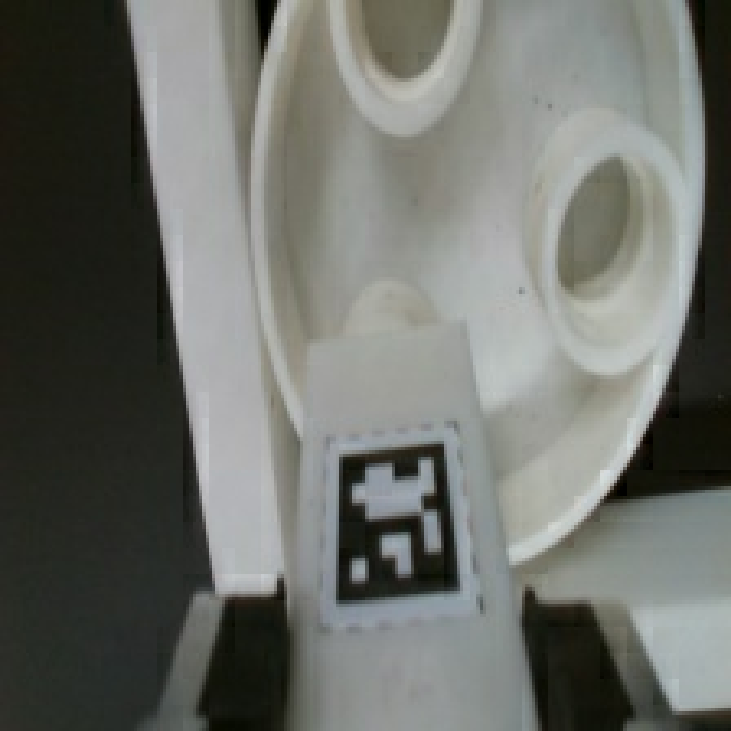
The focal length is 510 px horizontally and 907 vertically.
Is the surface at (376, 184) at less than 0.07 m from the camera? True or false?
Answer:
false
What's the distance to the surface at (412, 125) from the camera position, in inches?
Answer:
4.9 in
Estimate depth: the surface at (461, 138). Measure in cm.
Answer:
13.9 cm
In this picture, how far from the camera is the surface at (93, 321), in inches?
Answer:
6.3 in
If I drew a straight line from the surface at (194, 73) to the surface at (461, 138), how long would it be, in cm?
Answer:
6.8 cm
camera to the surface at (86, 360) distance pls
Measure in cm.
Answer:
16.2 cm
